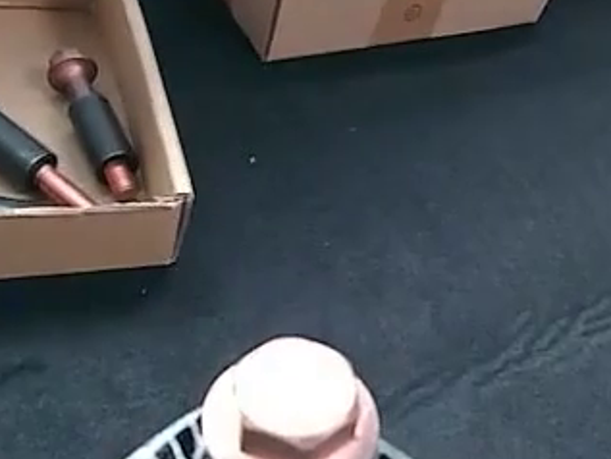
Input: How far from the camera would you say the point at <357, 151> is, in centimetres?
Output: 37 centimetres
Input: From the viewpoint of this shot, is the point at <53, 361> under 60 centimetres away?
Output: Yes
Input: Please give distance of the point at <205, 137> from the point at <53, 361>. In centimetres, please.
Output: 11 centimetres
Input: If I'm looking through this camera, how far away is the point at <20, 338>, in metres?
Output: 0.28 metres
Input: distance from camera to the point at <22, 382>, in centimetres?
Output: 27 centimetres
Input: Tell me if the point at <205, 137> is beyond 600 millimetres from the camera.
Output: No
